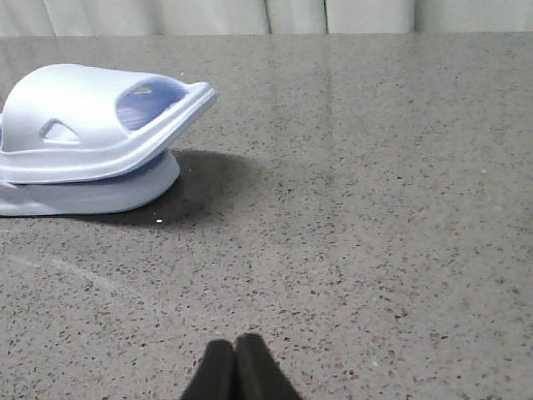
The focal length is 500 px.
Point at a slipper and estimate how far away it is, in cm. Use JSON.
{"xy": [77, 142], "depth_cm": 30.8}
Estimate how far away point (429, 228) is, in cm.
29.2
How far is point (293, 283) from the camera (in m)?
0.276
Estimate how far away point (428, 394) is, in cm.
21.2
